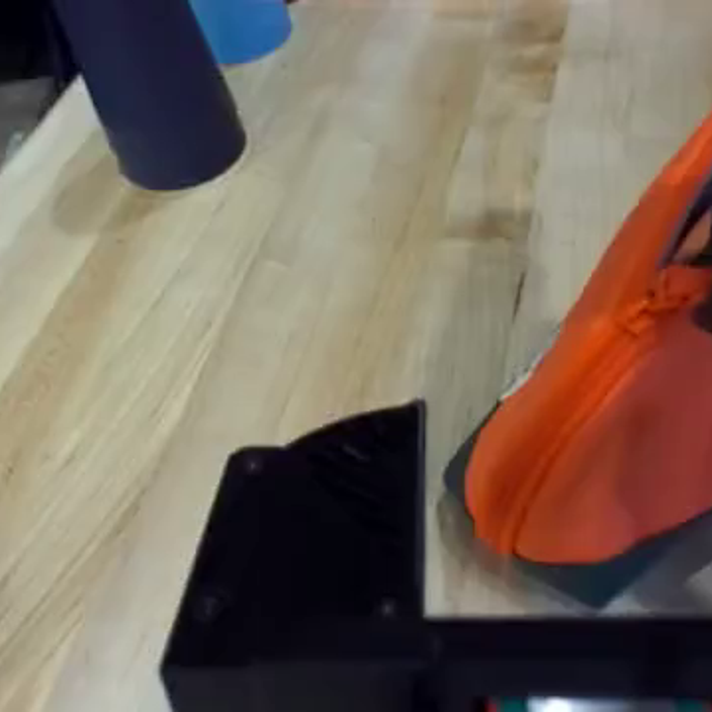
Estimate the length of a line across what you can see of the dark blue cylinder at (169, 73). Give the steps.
True size ≈ 6.4 cm
Endpoints: (95, 104), (211, 57)
Size in the image = sqrt((211 - 95)^2 + (104 - 57)^2) = 125 px
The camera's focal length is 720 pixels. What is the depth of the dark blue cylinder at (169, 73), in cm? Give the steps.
Distance = focal length * true size / size in the image = 720 * 6.4 / 125 = 36.9 cm
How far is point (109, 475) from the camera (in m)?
0.30
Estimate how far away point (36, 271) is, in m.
0.38
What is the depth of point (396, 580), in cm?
12.4
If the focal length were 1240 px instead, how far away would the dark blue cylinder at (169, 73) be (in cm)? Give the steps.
Distance = focal length * true size / size in the image = 1240 * 6.4 / 125 = 63.5 cm
